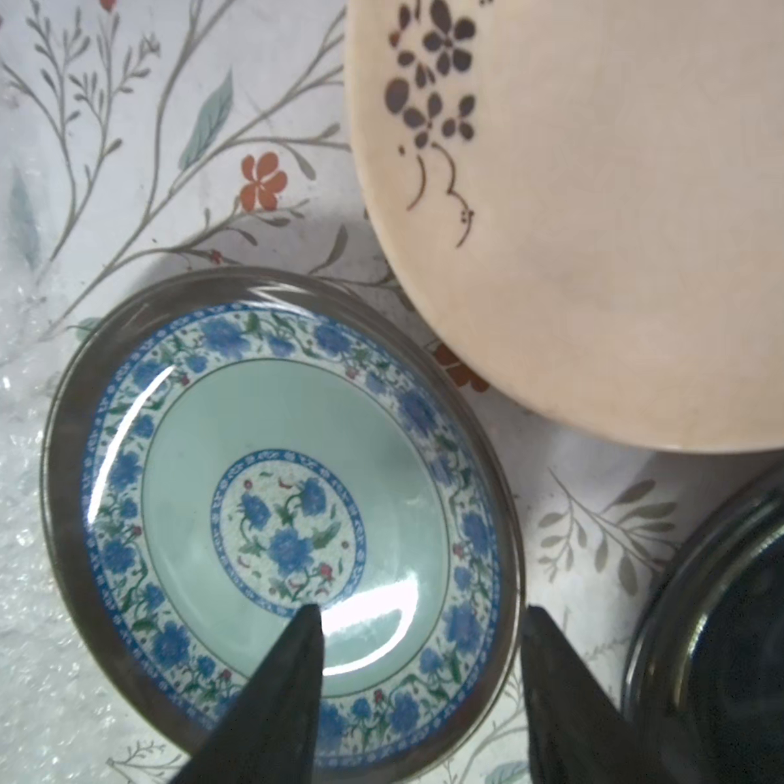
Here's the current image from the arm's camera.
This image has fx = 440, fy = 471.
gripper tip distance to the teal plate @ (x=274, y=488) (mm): 67
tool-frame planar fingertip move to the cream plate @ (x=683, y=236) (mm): right: 61; up: 71
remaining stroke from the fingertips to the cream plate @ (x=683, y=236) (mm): 45
